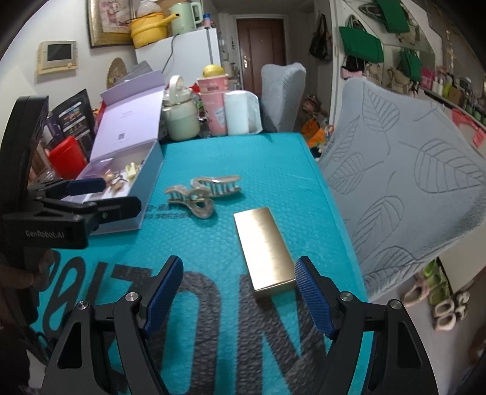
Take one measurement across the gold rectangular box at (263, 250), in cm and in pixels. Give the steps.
Physical span ≈ 4.4 cm
Edges: (244, 256), (285, 245)
Span in the image = √((285 - 244)² + (256 - 245)²) = 42 px
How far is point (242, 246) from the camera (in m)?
0.192
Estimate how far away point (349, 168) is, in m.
0.346
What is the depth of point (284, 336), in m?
0.148
